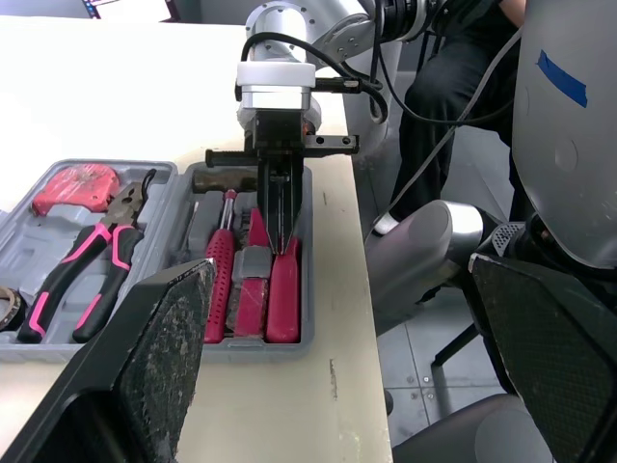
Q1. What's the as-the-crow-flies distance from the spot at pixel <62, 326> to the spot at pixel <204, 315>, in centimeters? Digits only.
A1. 20.1

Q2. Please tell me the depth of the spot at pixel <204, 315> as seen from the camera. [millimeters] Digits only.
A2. 94

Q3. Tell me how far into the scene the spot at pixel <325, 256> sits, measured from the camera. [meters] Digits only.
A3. 0.305

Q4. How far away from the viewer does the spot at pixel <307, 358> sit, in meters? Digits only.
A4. 0.244

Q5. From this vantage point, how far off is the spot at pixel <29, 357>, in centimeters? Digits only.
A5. 23.5

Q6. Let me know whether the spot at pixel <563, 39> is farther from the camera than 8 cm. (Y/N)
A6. Y

